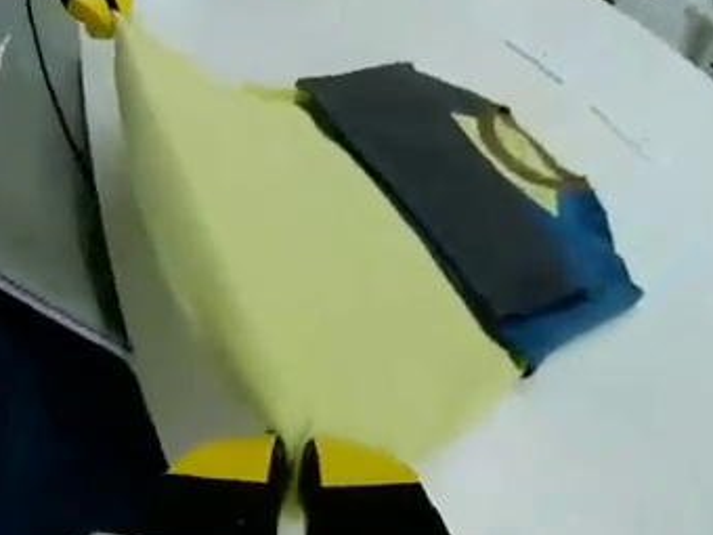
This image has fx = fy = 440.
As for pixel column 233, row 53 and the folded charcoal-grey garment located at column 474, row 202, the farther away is pixel column 233, row 53.
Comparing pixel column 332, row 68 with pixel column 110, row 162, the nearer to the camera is pixel column 110, row 162.
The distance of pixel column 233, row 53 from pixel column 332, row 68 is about 0.118 m.
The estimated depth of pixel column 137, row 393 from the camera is 0.245 m.
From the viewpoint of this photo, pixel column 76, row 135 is 0.357 m away.
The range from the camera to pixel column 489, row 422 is 0.253 m.
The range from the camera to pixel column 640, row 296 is 0.320 m.
